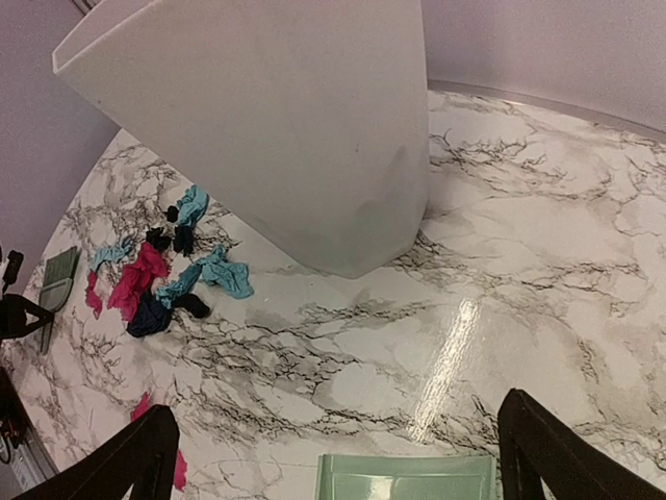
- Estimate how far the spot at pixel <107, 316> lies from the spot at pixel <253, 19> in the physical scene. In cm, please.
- About 47.8cm
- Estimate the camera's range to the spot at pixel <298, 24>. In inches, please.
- About 4.3in
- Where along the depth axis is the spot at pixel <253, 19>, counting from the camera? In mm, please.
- About 101mm
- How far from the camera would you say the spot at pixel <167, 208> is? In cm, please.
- About 49.3cm
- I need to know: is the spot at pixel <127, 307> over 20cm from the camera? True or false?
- True
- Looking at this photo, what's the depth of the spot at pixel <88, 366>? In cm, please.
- About 41.4cm
